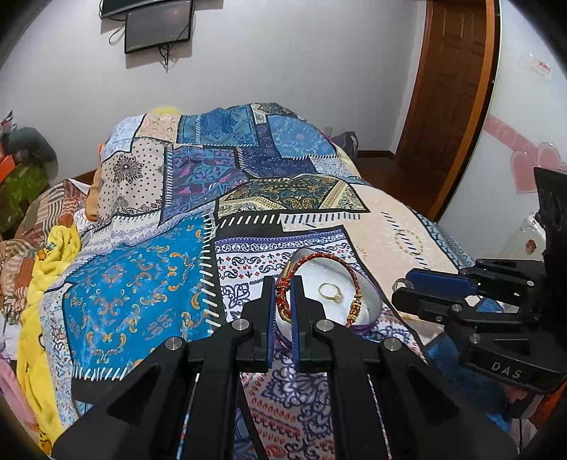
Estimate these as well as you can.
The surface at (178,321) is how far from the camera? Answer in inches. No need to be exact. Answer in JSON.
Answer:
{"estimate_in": 7}
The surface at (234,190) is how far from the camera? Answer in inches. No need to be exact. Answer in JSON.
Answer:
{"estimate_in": 14}
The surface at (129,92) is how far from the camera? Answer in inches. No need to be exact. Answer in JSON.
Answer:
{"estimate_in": 34}
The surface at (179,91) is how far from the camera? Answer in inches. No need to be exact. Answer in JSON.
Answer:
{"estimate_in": 40}
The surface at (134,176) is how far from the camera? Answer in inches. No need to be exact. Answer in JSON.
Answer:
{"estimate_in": 17}
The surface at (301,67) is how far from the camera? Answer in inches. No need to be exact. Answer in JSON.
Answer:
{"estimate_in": 47}
